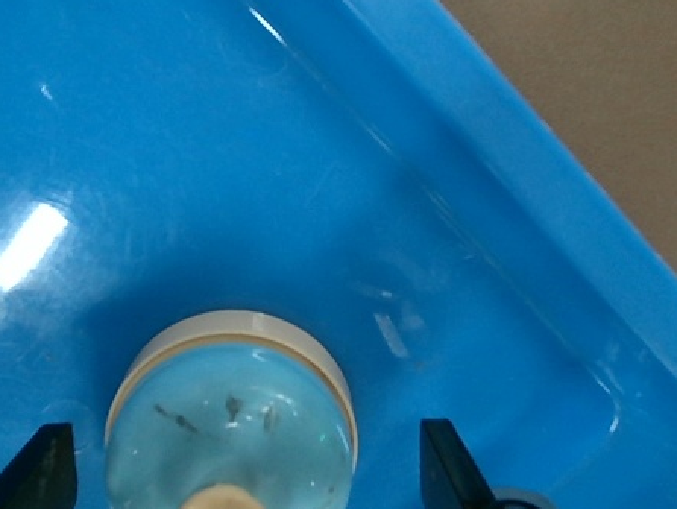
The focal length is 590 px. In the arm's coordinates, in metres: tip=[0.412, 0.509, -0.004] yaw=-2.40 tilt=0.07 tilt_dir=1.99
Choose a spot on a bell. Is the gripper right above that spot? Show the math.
Bell: pixel (233, 453)
Going straight down, the gripper lands at: (246, 432)
Gap right in the picture: about 0.001 m
Gap up in the picture: about 0.016 m (as if seen from straight overhead; perspective puts the point's pixel below the landing spot)
Picture right, in the arm's axes = (cos(yaw), sin(yaw)) = (cos(-2.40), sin(-2.40)) = (-0.737, -0.675)
Picture up, in the arm's axes = (-sin(yaw), cos(yaw)) = (0.675, -0.737)
Move = gap right * picture right + gap up * picture up = 0.001 * (-0.737, -0.675) + 0.016 * (0.675, -0.737) = (0.010, -0.012) m
New position = tip + move = (0.412, 0.509) + (0.010, -0.012) = (0.422, 0.497) m
Length of the move = sqrt(0.010^2 + (-0.012)^2) = 0.016 m
Lined up (within 0.02 m)? 0.016 < 0.02, so yes
